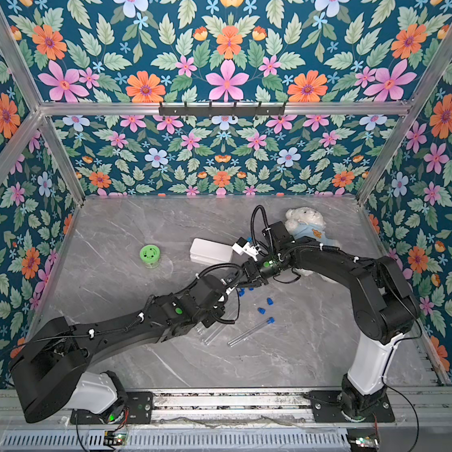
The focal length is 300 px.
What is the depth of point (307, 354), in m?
0.842
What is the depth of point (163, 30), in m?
0.787
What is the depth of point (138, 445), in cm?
70.9
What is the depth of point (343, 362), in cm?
82.2
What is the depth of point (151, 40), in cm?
80.7
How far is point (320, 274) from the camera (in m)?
0.640
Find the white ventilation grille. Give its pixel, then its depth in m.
(241, 439), 0.714 m
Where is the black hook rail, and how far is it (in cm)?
(210, 109), 93.8 cm
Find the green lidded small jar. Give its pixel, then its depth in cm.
(149, 254), 99.3 cm
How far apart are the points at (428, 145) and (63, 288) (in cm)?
123.8
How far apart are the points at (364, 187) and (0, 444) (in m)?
1.422
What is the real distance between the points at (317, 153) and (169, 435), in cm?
101.3
